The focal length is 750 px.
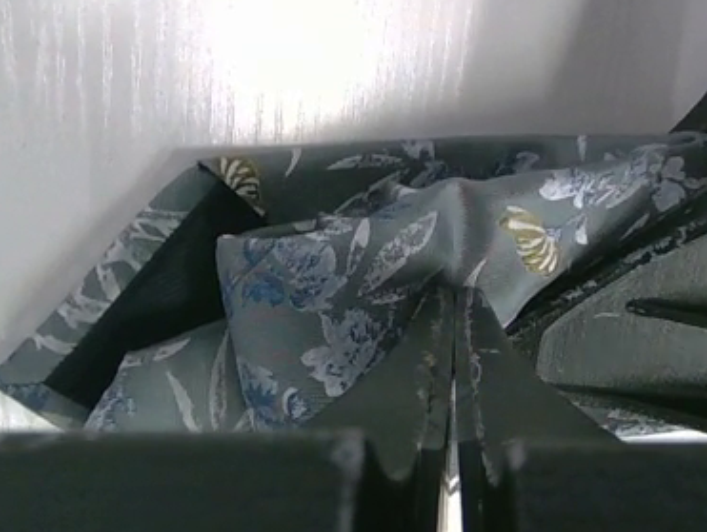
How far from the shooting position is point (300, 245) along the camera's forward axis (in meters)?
0.134

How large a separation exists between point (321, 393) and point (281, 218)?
0.133 ft

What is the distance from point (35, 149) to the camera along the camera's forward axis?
0.135 meters

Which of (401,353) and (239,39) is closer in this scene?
(401,353)

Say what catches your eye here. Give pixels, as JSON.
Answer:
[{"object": "grey tie", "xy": [324, 298]}]

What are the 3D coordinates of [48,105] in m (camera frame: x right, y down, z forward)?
(-0.052, -0.028, 0.133)

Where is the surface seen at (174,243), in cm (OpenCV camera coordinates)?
(-3.5, -0.5, 15.1)

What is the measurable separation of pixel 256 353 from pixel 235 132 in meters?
0.043

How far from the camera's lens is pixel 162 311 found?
0.155 metres

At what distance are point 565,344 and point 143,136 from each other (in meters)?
0.087

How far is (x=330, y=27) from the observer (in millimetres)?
149

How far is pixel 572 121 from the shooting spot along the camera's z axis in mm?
186

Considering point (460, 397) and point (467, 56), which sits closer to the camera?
point (460, 397)

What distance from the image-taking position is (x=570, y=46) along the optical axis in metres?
0.177

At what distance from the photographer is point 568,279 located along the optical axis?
0.138 meters

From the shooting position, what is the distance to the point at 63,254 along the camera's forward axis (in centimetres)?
14.4

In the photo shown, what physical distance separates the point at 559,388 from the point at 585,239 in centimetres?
3.0

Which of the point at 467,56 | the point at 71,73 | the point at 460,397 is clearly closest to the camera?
the point at 460,397
